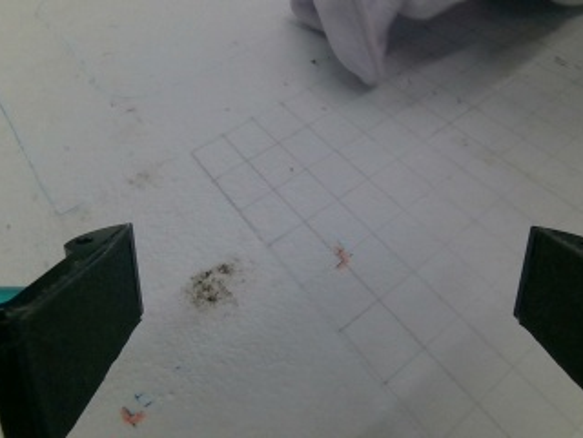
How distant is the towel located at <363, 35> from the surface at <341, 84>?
0.033 m

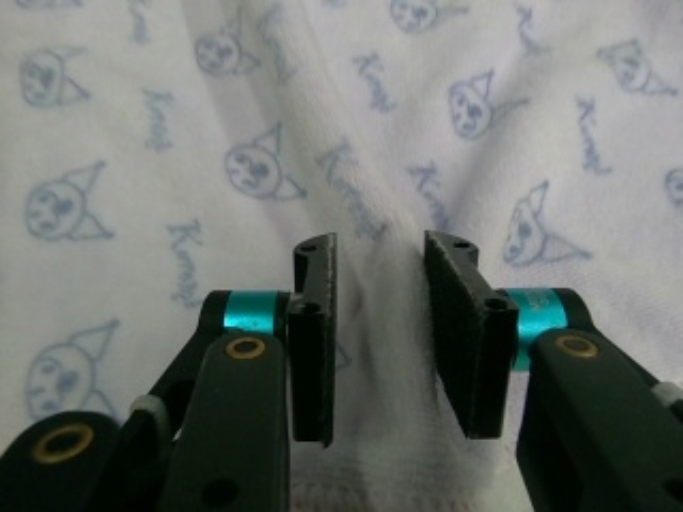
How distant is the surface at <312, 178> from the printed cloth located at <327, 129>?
0.014 m

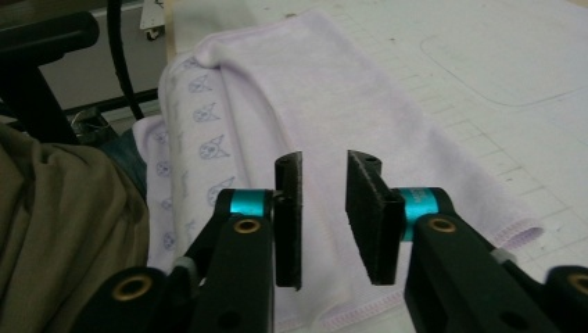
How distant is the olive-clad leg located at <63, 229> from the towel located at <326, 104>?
0.263 m

